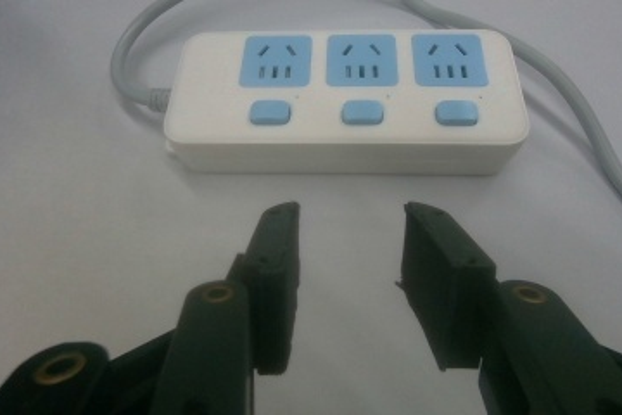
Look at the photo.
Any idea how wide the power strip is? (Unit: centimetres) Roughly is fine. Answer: 7
